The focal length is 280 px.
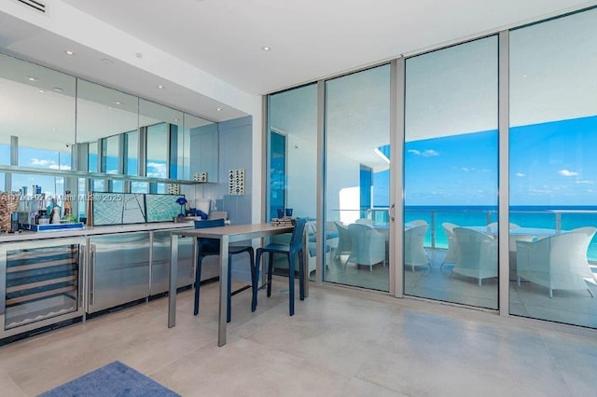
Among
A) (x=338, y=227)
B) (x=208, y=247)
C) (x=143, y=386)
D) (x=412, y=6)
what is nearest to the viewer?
(x=143, y=386)

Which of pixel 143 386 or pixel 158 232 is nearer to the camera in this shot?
pixel 143 386

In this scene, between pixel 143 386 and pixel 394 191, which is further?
pixel 394 191

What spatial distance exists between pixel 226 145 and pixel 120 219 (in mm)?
1841

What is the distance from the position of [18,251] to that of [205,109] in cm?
260

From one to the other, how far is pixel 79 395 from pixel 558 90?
4.34m

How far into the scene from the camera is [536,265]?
2715 mm

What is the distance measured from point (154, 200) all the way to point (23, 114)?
1618mm

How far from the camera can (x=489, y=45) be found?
2.87 m

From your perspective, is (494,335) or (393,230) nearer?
(494,335)

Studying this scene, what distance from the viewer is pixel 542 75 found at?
2.65 metres

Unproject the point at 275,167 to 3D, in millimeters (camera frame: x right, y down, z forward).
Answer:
(-352, -481, 4383)

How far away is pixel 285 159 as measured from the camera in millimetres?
4270

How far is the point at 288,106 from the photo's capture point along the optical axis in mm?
4301

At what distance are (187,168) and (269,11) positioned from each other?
2501mm

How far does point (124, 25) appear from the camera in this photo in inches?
102

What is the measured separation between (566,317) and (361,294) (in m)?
1.91

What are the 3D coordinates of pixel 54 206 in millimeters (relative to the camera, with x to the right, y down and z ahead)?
(-2518, 82, 2938)

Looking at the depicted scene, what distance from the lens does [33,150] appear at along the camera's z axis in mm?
2736

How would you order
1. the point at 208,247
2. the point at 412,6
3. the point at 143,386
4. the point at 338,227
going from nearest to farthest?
the point at 143,386 < the point at 412,6 < the point at 208,247 < the point at 338,227

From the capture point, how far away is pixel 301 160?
13.5 feet

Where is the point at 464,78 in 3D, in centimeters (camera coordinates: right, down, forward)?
(175, -127, 300)

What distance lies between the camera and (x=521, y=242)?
278 centimetres
